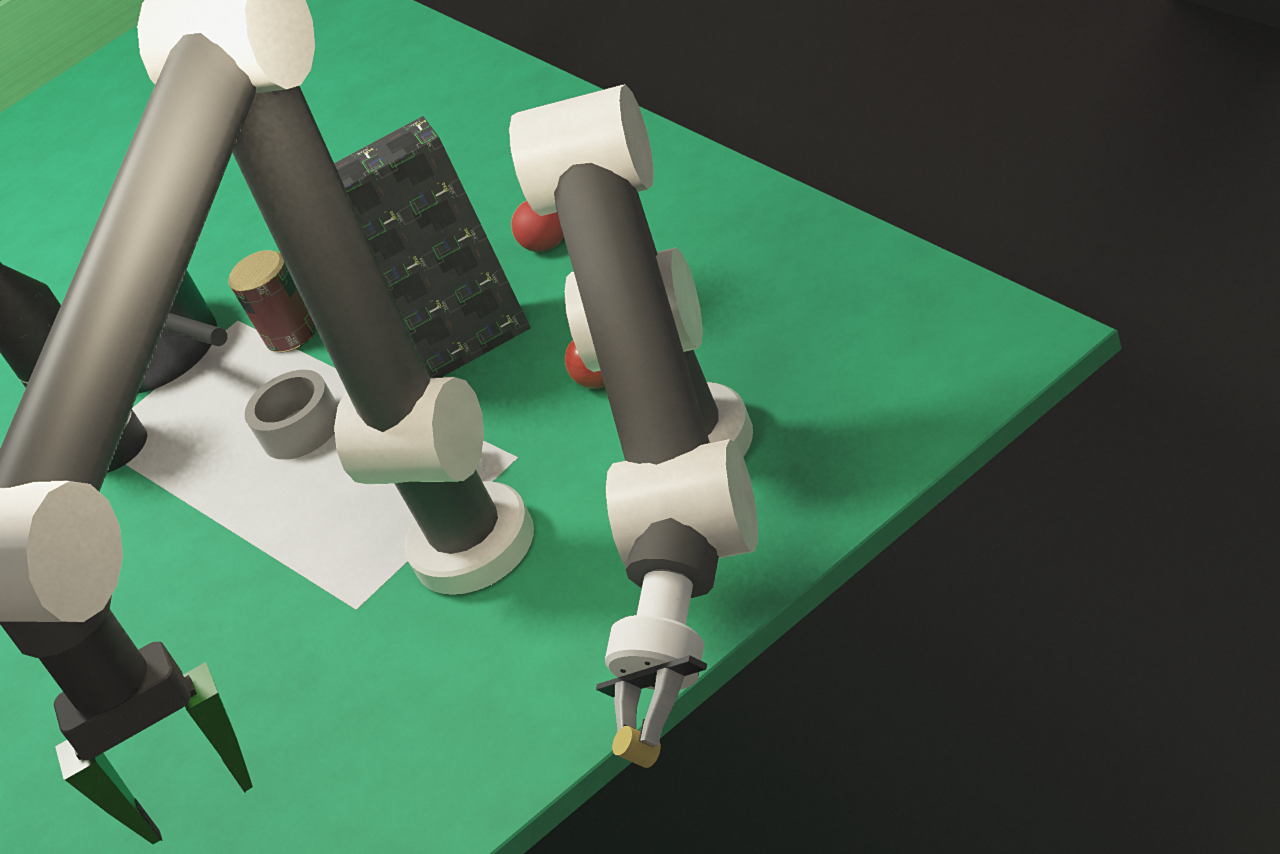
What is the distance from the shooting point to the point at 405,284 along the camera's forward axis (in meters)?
2.149

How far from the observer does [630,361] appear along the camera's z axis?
1699mm

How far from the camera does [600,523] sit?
1.964m

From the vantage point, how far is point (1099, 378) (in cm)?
289.5

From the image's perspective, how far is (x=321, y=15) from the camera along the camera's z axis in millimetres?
3042

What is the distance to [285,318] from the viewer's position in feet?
7.690

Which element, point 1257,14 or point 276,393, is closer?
point 276,393

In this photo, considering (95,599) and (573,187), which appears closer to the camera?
(95,599)

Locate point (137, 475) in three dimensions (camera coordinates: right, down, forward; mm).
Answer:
(-602, 58, 2293)

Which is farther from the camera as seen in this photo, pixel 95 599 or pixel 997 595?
pixel 997 595

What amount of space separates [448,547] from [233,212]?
926 mm

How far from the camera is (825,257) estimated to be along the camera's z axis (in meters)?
2.163

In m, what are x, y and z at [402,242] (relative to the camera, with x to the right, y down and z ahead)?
(-0.263, -0.204, 2.120)

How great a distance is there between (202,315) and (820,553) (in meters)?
0.981

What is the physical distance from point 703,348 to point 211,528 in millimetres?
594

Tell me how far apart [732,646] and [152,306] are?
2.059 ft

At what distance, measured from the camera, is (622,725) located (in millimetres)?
1599

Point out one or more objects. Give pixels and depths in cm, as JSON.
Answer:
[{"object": "cylinder", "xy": [634, 747], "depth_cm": 156.6}]
